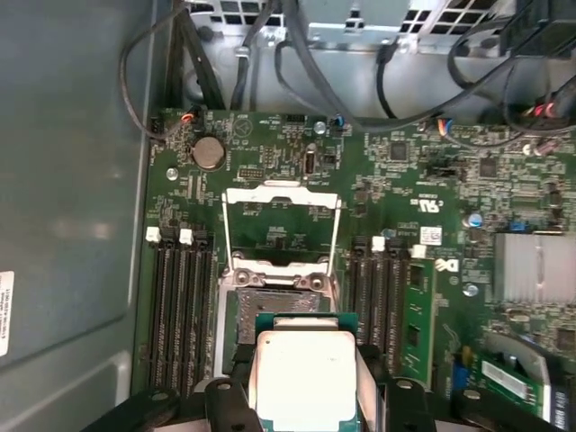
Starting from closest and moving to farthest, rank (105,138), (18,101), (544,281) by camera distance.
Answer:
(18,101), (105,138), (544,281)

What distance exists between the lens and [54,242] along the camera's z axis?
0.150 meters

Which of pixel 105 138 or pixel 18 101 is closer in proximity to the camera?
pixel 18 101

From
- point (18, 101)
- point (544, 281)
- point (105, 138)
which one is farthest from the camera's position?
point (544, 281)

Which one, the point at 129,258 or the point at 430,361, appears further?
the point at 129,258

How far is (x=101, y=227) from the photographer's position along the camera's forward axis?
0.611 ft

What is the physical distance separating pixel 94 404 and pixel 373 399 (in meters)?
0.159

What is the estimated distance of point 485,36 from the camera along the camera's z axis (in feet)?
0.782

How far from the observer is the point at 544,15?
0.159 m

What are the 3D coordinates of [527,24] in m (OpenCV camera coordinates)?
(0.114, -0.092, 0.167)

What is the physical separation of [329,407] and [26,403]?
0.123 meters

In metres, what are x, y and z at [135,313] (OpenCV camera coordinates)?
(-0.096, 0.060, 0.227)

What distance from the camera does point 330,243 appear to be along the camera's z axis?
22.8 cm

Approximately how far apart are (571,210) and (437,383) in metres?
0.140

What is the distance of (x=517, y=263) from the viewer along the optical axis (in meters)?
0.215

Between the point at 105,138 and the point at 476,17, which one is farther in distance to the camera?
the point at 476,17

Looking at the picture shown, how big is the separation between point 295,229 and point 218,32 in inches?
5.96

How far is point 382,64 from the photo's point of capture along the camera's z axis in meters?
0.240

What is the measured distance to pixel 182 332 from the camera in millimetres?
225

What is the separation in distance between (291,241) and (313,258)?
0.059 feet

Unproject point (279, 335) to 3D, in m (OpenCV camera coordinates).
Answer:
(-0.003, 0.050, 0.155)

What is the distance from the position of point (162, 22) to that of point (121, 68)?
0.046 m

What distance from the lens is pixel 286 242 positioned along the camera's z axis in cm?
22.9
